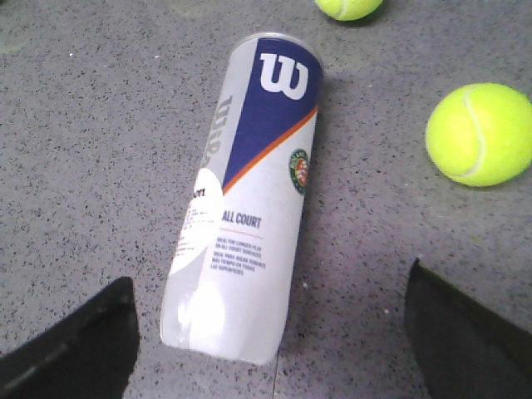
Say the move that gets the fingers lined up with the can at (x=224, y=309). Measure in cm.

Left 2.4 centimetres, down 6.5 centimetres

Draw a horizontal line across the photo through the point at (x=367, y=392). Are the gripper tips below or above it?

Above

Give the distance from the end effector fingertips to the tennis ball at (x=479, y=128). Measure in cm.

19.5 centimetres

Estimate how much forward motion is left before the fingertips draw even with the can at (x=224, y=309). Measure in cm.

8.4 centimetres

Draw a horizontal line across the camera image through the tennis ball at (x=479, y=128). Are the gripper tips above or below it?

Below

